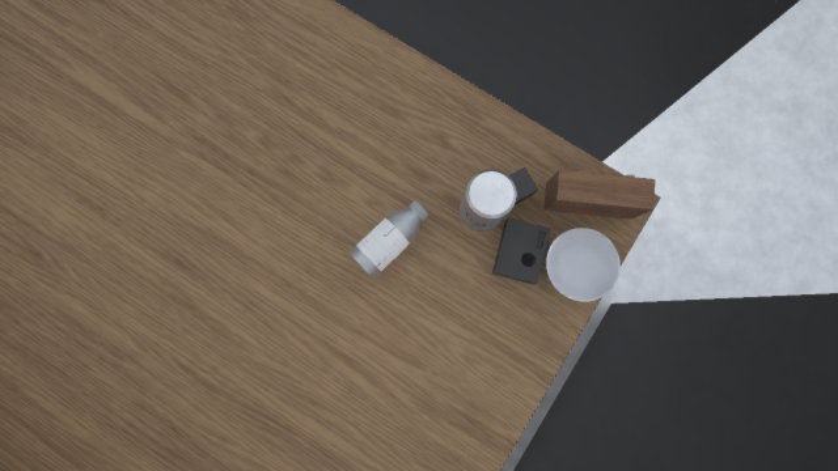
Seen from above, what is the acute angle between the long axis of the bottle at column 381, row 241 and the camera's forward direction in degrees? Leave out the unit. 45
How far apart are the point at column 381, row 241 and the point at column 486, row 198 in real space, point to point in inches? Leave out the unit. 6.5
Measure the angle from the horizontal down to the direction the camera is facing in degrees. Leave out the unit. 82
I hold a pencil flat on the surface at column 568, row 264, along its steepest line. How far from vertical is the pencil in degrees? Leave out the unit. 90
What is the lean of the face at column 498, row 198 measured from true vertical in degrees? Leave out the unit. 90
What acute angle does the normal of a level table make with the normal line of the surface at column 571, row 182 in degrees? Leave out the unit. 0
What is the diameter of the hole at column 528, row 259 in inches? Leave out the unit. 0.8
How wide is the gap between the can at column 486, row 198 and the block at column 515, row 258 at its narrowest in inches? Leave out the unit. 0.3
